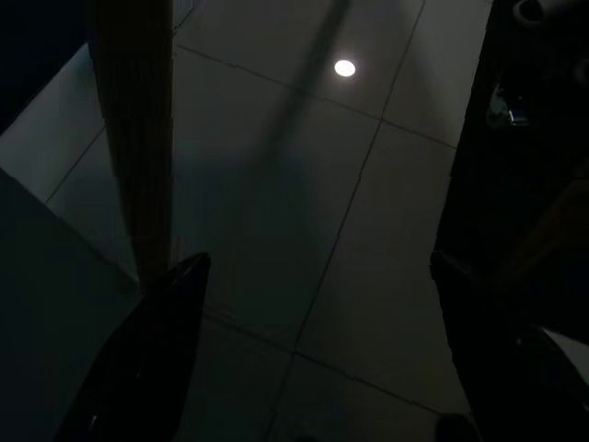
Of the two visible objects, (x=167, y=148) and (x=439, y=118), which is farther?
(x=439, y=118)

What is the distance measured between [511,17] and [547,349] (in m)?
1.276

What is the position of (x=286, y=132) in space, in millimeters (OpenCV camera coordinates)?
(-17, -209, 850)

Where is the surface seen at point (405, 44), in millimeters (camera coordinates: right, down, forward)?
(296, -474, 971)

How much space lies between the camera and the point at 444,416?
0.648 metres

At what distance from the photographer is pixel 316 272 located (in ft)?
2.426

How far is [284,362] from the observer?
66.5 centimetres

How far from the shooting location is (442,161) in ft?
2.800

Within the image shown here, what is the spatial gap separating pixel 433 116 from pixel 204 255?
909 millimetres

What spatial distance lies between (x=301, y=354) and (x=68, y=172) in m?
0.631

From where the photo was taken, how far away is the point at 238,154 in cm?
82.3

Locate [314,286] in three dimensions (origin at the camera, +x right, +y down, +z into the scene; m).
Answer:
(0.040, 0.126, 0.726)

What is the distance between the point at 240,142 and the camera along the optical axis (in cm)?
83.2

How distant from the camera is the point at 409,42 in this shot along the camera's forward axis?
97.6cm

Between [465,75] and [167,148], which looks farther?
[465,75]

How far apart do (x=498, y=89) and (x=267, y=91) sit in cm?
58.0

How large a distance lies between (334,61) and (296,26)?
140mm

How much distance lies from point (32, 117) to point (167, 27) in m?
0.937

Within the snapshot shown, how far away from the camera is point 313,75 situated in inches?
35.53

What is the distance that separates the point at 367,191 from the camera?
81.6 cm
